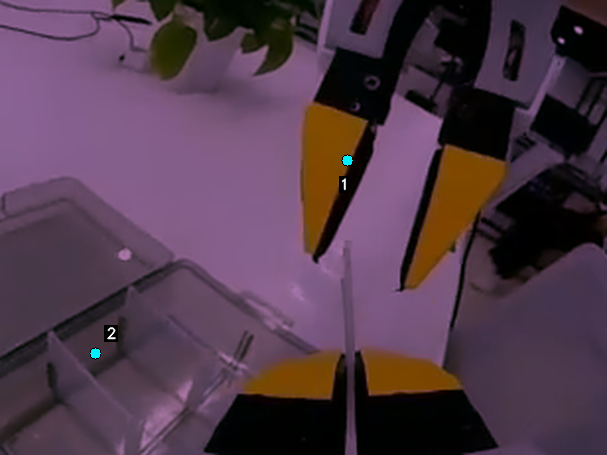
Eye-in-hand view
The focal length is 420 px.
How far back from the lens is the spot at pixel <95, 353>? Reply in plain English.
Looks like 0.199 meters.
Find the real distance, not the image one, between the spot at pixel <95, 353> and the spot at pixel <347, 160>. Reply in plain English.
They're about 0.172 meters apart.
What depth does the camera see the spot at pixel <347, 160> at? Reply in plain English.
Looks like 0.127 meters.
